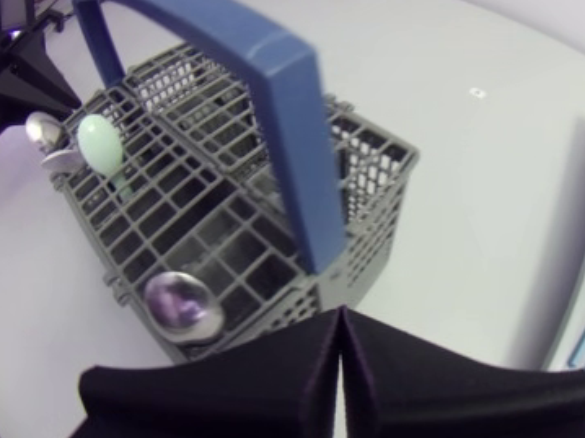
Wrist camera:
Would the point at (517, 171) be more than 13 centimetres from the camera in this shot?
yes
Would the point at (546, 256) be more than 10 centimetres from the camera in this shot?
yes
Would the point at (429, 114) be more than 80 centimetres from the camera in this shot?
no
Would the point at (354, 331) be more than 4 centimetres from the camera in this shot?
yes
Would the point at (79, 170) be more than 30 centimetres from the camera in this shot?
no
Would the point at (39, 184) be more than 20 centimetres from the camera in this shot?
yes
